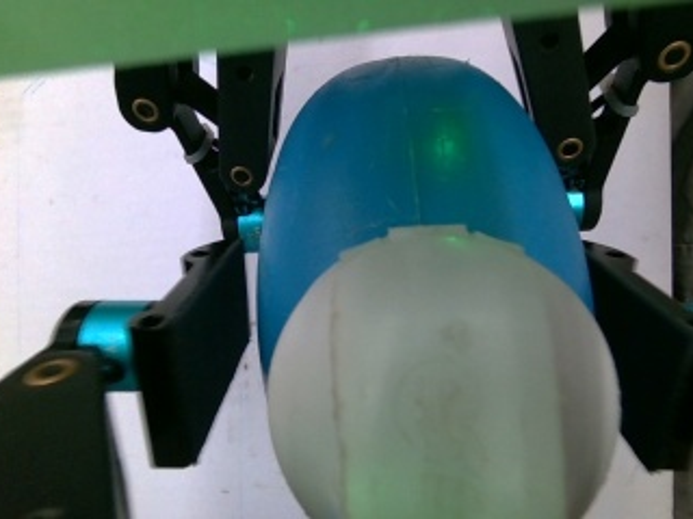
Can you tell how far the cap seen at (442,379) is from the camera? 5.5 cm.
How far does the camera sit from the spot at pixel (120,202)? 36.1 cm.
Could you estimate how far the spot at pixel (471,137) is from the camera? 7.8 cm.
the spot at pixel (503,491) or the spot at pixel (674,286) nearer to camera The spot at pixel (503,491).
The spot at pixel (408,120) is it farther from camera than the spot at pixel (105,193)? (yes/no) No.
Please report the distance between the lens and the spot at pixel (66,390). 6.3 cm.
